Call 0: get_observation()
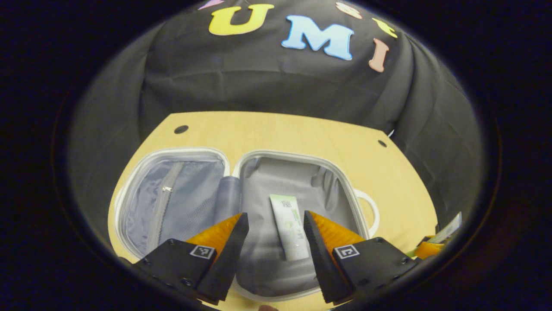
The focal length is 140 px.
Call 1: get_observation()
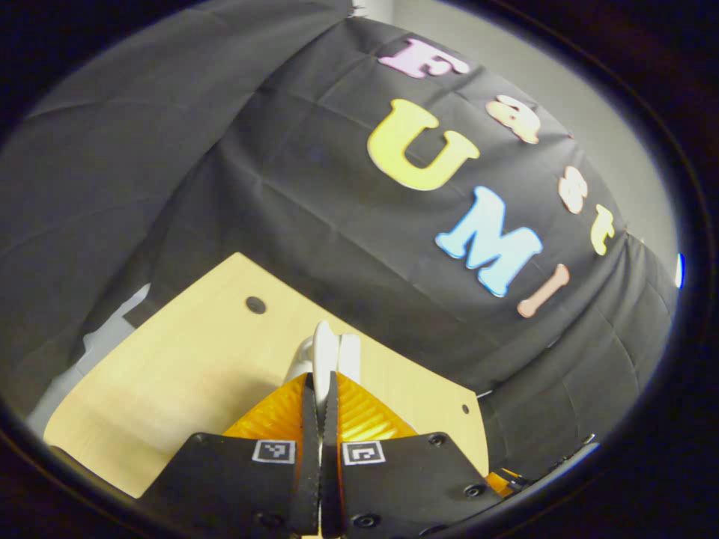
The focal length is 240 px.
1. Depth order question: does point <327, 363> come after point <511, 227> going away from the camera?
Nope.
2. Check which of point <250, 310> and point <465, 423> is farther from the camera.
point <465, 423>
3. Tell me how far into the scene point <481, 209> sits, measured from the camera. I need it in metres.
0.824
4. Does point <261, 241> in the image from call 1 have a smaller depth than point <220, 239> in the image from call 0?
Nope.
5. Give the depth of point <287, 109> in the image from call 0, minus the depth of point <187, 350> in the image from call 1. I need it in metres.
0.414
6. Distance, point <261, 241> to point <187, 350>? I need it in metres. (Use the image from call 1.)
0.649
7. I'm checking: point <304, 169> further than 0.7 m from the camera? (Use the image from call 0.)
Nope.
